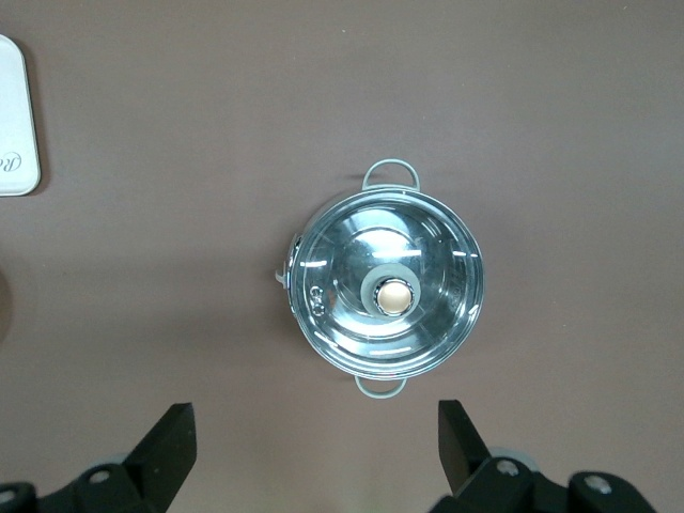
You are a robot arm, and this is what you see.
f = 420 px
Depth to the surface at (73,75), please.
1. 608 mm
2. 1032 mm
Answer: 1.
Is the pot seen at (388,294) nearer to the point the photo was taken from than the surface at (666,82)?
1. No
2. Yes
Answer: 2.
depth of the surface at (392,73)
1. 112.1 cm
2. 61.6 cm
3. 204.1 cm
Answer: 2.
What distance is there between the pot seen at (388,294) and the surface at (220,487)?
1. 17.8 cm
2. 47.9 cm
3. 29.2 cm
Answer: 2.
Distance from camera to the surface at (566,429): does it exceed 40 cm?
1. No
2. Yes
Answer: 2.
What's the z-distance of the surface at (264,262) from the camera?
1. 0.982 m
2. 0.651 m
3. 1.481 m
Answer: 2.
